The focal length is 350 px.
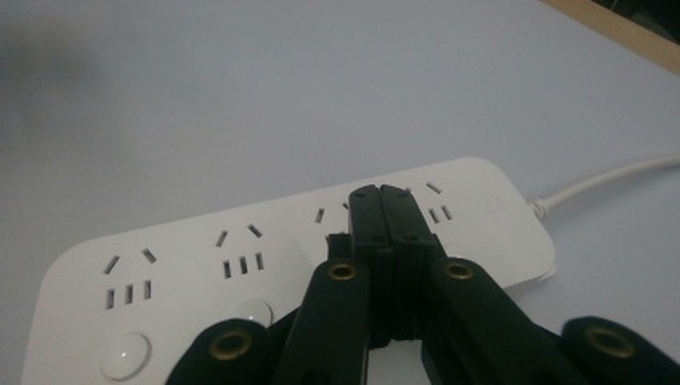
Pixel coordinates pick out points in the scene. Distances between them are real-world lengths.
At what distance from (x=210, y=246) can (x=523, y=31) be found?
0.33m

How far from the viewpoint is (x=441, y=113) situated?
24.6 cm

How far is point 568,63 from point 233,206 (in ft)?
0.96

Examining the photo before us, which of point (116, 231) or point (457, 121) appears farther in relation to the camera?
point (457, 121)

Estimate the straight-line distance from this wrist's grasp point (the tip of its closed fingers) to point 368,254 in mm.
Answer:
34

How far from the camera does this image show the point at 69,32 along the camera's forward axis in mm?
281

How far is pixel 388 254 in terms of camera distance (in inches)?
3.09

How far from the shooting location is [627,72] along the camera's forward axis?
0.29 m

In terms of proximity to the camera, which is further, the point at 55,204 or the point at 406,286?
the point at 55,204

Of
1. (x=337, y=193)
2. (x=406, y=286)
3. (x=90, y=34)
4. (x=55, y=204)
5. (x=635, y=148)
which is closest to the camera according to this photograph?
(x=406, y=286)

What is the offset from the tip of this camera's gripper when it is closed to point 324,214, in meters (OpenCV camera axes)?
(-0.015, 0.003, 0.043)

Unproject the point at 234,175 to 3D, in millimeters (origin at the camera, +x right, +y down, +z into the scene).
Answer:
(-61, -10, 205)

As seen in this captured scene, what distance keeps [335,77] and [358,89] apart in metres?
0.02

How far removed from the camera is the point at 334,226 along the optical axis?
15.1cm

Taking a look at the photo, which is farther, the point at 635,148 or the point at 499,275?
the point at 635,148

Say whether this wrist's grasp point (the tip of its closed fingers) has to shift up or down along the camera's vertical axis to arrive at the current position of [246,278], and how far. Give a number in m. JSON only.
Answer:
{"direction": "down", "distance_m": 0.027}

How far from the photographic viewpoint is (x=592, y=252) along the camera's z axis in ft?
0.61

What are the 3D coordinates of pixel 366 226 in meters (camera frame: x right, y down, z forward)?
(0.007, 0.009, 0.086)

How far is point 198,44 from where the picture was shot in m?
0.28

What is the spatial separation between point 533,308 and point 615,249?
0.07 meters

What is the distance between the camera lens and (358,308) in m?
0.06

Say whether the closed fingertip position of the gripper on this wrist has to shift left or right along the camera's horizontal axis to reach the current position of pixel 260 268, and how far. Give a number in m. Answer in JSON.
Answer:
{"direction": "left", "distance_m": 0.040}

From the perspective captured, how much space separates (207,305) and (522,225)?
13.6cm

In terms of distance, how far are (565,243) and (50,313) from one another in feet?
0.78

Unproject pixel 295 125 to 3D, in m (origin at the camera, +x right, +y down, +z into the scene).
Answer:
(-0.029, -0.044, 0.232)

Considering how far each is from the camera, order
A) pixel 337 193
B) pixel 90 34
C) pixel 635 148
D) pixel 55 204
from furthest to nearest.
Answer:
pixel 90 34 → pixel 635 148 → pixel 55 204 → pixel 337 193

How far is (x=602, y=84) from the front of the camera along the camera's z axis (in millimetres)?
276
